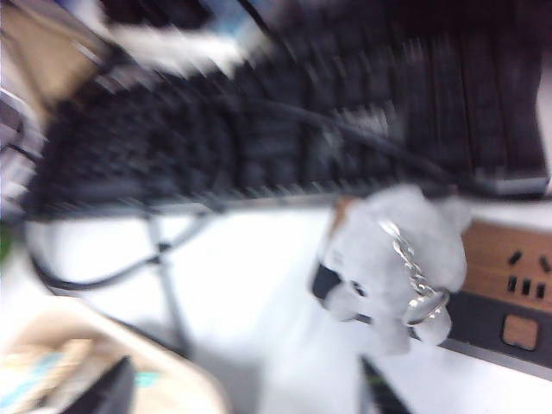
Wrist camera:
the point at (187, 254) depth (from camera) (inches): 12.4
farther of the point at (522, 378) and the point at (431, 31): point at (431, 31)
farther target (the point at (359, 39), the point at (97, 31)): point at (97, 31)
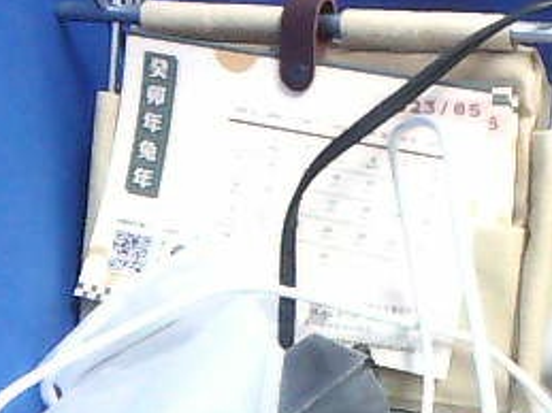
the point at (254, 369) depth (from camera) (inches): 13.1
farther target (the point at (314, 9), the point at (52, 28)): point at (52, 28)
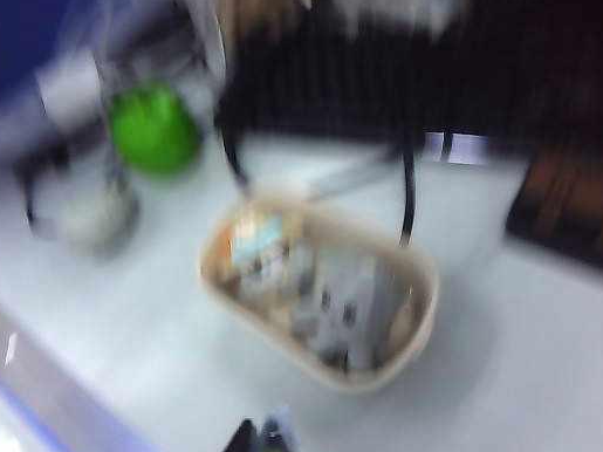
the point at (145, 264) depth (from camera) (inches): 19.5
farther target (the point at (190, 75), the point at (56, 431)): point at (190, 75)
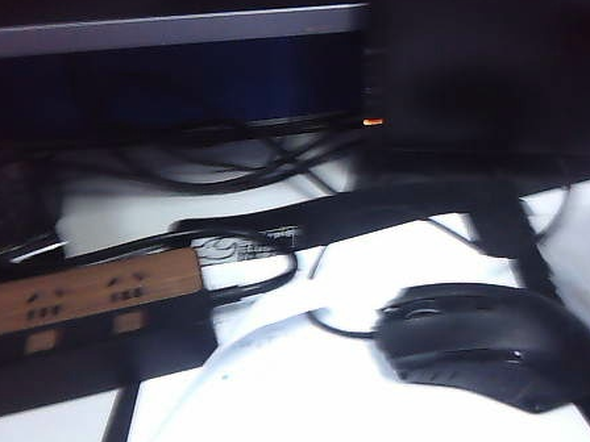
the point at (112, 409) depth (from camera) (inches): 12.2
